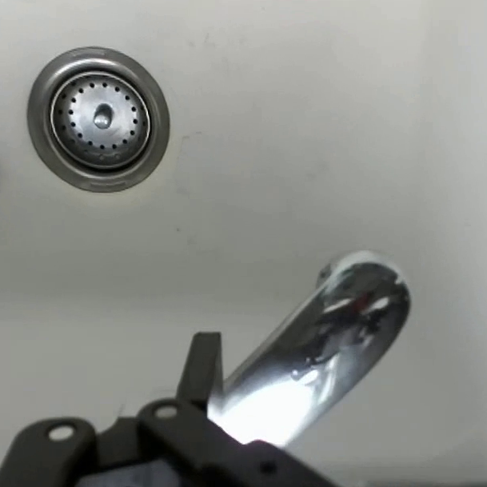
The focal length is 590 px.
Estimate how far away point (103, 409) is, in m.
0.533
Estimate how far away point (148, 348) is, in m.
0.526
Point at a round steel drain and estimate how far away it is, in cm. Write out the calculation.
Location: (97, 105)
Edges: (98, 48), (98, 191)
Size in the image = 191 - 48 = 143 px
Real size ≈ 11.4 cm
Depth = focal length · real size / size in the image = 590 · 11.4 / 143 = 47.0 cm
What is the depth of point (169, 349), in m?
0.526
